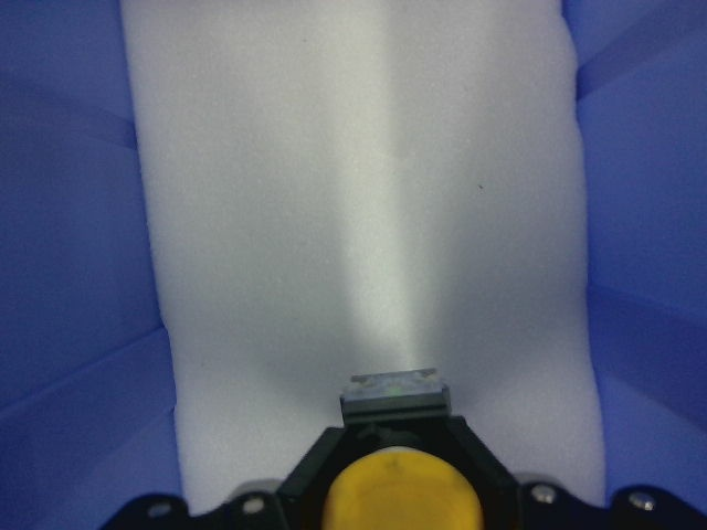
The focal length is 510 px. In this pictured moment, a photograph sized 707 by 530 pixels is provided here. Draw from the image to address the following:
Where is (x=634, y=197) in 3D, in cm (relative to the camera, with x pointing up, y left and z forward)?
(2.1, -8.9, 16.6)

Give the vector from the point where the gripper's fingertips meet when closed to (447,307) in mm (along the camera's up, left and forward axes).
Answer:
(42, -24, 44)

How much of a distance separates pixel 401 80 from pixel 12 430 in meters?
0.167

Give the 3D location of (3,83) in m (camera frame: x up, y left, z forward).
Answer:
(0.047, 0.093, 0.133)

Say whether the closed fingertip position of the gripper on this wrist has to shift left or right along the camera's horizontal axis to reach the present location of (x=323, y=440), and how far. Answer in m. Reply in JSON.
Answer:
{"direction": "left", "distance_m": 0.021}

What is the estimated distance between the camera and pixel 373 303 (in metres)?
0.205

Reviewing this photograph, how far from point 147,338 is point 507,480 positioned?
138 millimetres

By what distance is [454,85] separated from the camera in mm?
197

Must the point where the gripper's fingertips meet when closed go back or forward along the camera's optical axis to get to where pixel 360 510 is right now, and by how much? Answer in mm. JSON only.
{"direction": "back", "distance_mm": 44}

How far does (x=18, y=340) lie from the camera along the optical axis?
5.04 inches

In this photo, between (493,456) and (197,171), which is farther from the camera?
(197,171)

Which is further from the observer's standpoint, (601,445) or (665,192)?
(601,445)

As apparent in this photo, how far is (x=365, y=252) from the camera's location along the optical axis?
20.3 cm

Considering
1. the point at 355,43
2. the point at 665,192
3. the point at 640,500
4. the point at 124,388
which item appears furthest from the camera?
the point at 355,43

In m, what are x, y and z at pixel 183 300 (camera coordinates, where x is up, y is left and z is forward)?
(-0.016, 0.071, 0.206)

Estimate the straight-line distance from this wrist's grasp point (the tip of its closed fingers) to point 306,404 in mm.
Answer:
59

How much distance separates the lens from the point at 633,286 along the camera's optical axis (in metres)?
0.171

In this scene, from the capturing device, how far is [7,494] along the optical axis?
0.386ft

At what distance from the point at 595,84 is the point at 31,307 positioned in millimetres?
193

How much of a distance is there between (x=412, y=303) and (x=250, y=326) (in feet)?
0.217

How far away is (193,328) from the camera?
0.679 feet

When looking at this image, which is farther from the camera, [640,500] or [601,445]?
[601,445]

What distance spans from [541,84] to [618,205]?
0.184 feet

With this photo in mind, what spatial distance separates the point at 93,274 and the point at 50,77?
6.1cm

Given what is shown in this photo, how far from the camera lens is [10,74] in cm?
13.5

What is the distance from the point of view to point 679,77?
137 millimetres

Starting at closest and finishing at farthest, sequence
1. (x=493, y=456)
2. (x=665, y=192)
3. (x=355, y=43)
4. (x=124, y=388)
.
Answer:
(x=493, y=456) → (x=665, y=192) → (x=124, y=388) → (x=355, y=43)
